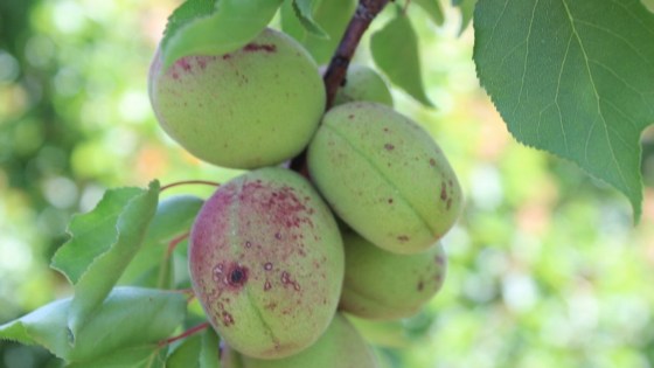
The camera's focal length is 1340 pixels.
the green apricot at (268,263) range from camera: 31.3 centimeters.
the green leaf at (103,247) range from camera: 34.7 centimeters.
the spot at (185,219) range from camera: 36.2 centimeters.
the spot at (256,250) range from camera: 31.4 centimeters.
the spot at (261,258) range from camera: 31.3 centimeters.
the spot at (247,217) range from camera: 32.1 centimeters.
